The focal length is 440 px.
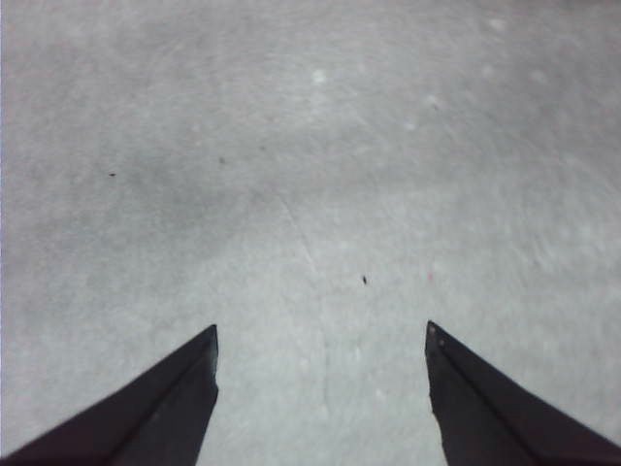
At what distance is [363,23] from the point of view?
300 millimetres

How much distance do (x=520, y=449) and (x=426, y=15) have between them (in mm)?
293

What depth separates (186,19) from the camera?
0.301 meters

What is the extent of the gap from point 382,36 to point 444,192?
4.49 inches

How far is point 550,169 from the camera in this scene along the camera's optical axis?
0.296 metres

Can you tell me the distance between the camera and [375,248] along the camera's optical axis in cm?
29.4

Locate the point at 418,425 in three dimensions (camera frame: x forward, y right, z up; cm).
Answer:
(28.8, 6.2, -12.6)

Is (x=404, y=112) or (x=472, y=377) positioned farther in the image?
(x=404, y=112)

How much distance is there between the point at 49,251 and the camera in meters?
0.294

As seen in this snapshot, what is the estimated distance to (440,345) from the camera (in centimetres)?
11.3

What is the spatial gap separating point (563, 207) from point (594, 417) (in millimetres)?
139

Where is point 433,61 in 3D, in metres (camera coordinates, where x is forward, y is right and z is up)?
(0.299, 0.074, 0.115)

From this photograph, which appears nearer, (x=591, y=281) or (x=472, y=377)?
(x=472, y=377)

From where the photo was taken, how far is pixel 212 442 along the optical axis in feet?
0.944

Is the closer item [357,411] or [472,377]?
[472,377]

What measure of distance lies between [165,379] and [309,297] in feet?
0.652

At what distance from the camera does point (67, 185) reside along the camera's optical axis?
296 millimetres

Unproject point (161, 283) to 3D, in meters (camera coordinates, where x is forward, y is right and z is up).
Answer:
(0.293, -0.107, -0.034)

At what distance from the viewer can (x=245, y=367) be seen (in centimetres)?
29.0

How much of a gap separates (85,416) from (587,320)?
0.994ft

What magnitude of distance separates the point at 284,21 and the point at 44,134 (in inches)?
7.05
